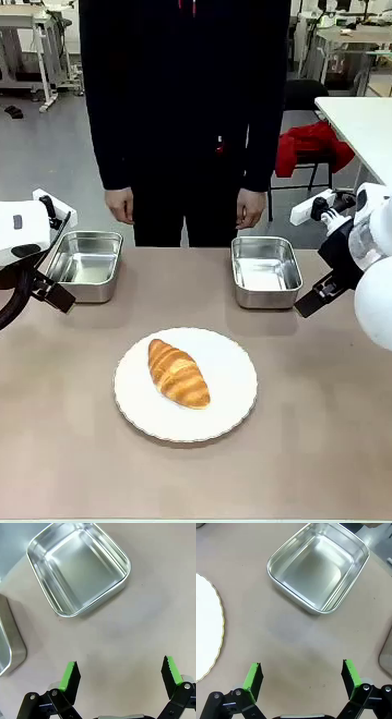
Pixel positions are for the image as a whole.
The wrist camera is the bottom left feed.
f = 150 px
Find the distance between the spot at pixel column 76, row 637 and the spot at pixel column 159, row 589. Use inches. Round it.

Roughly 6 in.

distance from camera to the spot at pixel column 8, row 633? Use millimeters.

The spot at pixel column 8, row 633 sits about 240 mm away.

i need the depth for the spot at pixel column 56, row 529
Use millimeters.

242 mm from the camera.

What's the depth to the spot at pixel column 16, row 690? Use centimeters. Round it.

Maybe 28 cm.

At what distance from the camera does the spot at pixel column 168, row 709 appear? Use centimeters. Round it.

It's roughly 7 cm from the lens.

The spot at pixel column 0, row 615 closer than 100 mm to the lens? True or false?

False.

